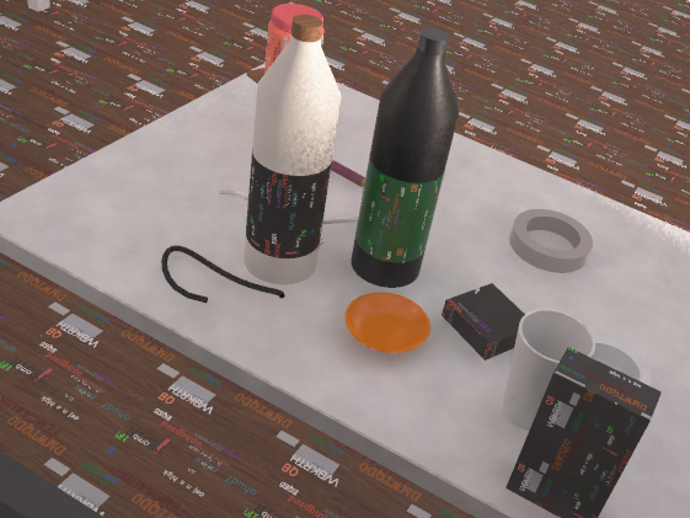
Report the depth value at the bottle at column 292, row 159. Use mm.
893
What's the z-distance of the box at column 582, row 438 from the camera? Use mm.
729
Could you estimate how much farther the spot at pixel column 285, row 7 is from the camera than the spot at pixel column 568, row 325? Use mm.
315
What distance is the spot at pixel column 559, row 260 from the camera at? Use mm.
1080
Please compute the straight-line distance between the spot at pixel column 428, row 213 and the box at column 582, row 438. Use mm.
340
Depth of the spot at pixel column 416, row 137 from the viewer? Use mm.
891
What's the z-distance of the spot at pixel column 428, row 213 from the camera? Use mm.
970
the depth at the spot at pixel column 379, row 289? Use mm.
1019
